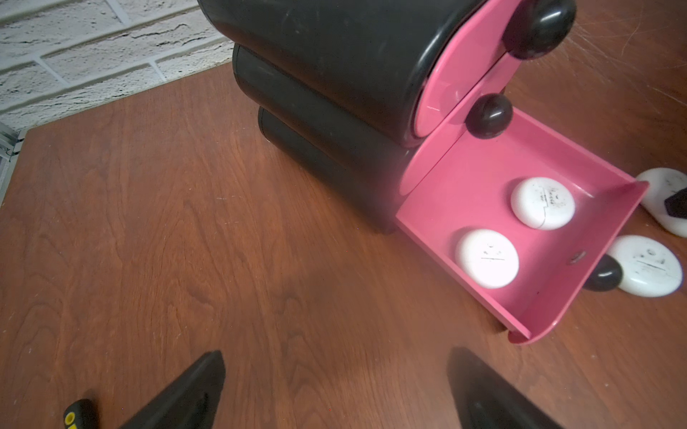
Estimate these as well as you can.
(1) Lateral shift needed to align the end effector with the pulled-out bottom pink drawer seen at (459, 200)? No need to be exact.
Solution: About 13 cm right, I think.
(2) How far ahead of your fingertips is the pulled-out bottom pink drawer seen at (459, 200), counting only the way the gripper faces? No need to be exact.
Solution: The pulled-out bottom pink drawer seen at (459, 200) is 17 cm ahead.
